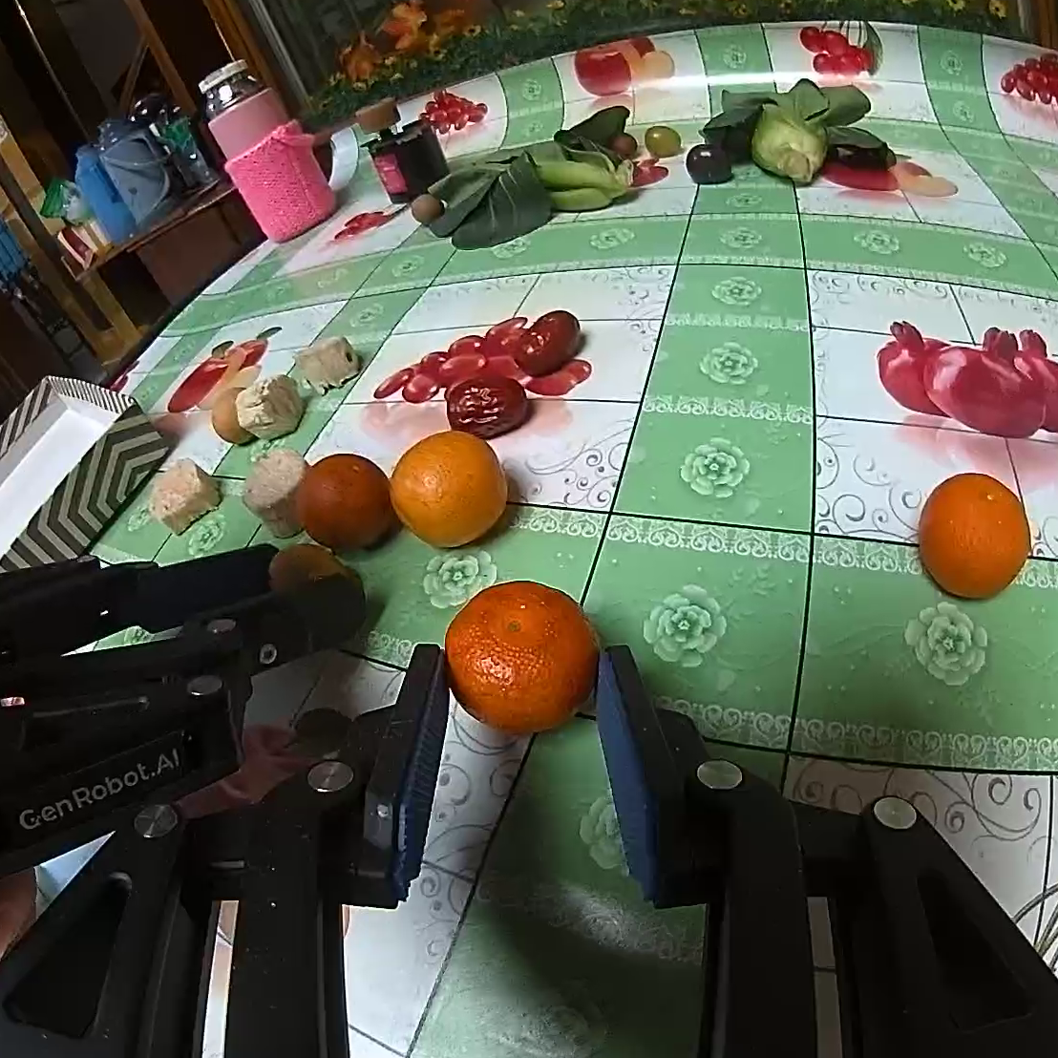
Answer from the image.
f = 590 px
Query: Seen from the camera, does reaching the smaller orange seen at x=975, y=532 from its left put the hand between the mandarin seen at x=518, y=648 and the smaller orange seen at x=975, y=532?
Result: yes
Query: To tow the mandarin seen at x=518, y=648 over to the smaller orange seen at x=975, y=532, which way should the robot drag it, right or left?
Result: right
